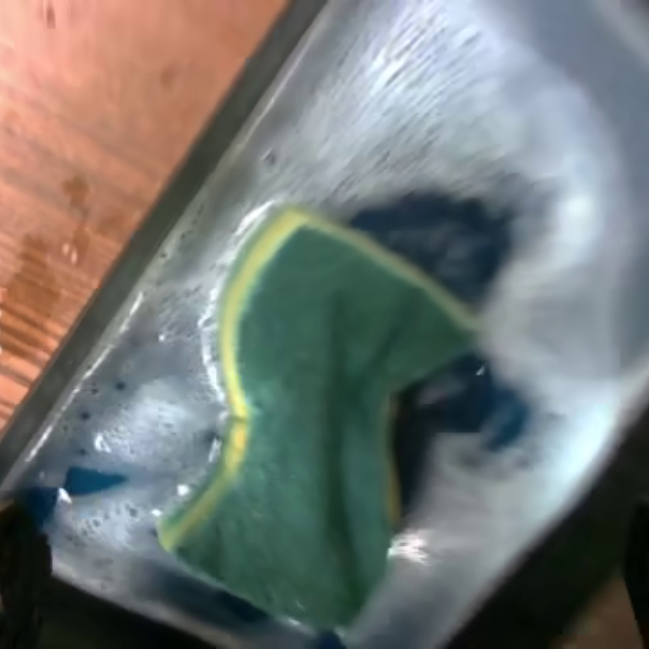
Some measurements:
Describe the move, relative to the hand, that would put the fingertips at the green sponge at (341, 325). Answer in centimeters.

0.3 centimeters to the right, 0.3 centimeters up, 7.1 centimeters forward.

